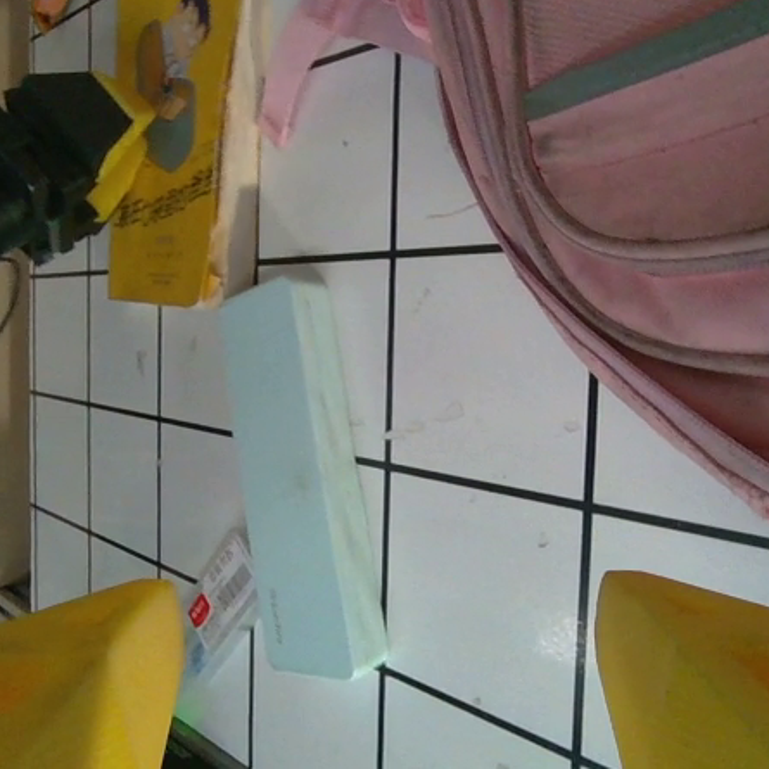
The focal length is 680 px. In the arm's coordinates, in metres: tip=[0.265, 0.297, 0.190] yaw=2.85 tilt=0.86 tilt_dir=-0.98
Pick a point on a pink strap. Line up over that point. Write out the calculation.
Pink strap: pixel (332, 4)
Where the gripper would land: (742, 475)
Error right in the image ≈ -0.174 m
Error up in the image ≈ 0.224 m
Image right, in the arm's axes = (cos(yaw), sin(yaw)) = (cos(2.85), sin(2.85)) = (-0.958, 0.287)
Image up, in the arm's axes = (-sin(yaw), cos(yaw)) = (-0.287, -0.958)
Move = error right × image right + error up × image up = -0.174 × (-0.958, 0.287) + 0.224 × (-0.287, -0.958) = (0.102, -0.265) m
New position = tip + move = (0.265, 0.297) + (0.102, -0.265) = (0.367, 0.032) m
Length of the move = √(0.102² + (-0.265)²) = 0.284 m
Already lined up (within 0.02 m)? 0.284 ≥ 0.02, so no
